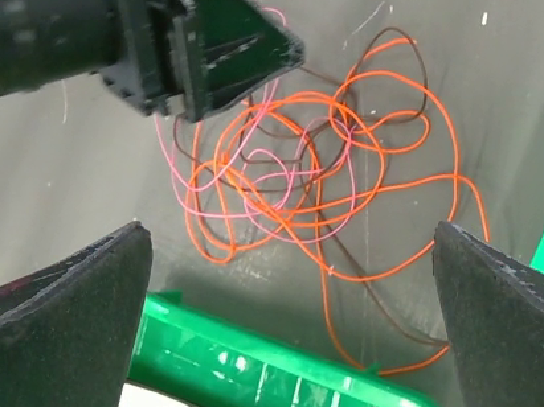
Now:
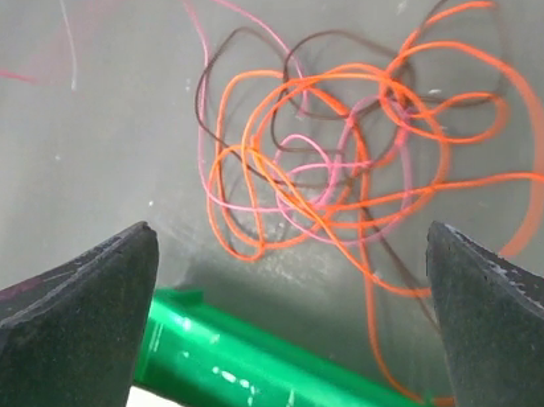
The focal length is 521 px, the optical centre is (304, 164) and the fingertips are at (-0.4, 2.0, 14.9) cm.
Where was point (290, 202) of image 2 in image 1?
[257, 208]
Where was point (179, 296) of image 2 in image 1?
[160, 300]
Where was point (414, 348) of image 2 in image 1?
[365, 327]
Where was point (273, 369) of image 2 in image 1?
[245, 358]
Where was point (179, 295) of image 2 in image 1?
[160, 299]
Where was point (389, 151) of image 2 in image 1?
[338, 161]
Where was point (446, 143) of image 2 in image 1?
[384, 153]
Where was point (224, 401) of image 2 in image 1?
[202, 390]
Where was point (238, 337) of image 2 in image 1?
[214, 332]
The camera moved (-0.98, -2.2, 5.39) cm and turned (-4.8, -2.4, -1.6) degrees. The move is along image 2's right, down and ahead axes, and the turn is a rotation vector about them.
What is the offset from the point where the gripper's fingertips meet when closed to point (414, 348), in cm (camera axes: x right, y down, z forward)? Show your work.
Same point in image 1: (365, 327)
Lens distortion: small
Corrected for the turn = (365, 327) rotated by (4.8, 2.4, 1.6) degrees = (382, 283)
Parallax in y = 283 - 348 = -65 px
Pixels from centre = 283 - 164 = 119 px
Depth = (focal length · move down - pixels from centre · move ahead) / parallax = (521 · (-2.2) - 119 · 5.39) / (-65) = (-1146.2 - 641.41) / (-65) = -1787.61 / (-65) = 27.5 cm
Right of the camera = (x - centre x) · depth / focal length = (414 - 304) · 27.5 / 521 = 5.8 cm
Down from the camera = (y - centre y) · depth / focal length = (348 - 164) · 27.5 / 521 = 9.7 cm
From the fingertips = (right, down, depth) - fingertips = (5.8, 9.7, 27.5) - (-0.4, 2.0, 14.9) = (6.2, 7.7, 12.6) cm
Would closing now pinch that exact spot? no
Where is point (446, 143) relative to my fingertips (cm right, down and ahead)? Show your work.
Same point in image 1: (384, 153)
Lens distortion: small
Corrected for the turn = (384, 153) rotated by (4.8, 2.4, 1.6) degrees = (408, 111)
Parallax in x = 408 - 446 = -38 px
Pixels from centre = 408 - 304 = 104 px
Depth = (focal length · move right - pixels from centre · move ahead) / parallax = (521 · (-0.98) - 104 · 5.39) / (-38) = (-510.58 - 560.56) / (-38) = -1071.14 / (-38) = 28.2 cm
Right of the camera = (x - centre x) · depth / focal length = (446 - 304) · 28.2 / 521 = 7.7 cm
Down from the camera = (y - centre y) · depth / focal length = (143 - 164) · 28.2 / 521 = -1.1 cm
From the fingertips = (right, down, depth) - fingertips = (7.7, -1.1, 28.2) - (-0.4, 2.0, 14.9) = (8.1, -3.1, 13.3) cm
Would closing now pinch that exact spot? no
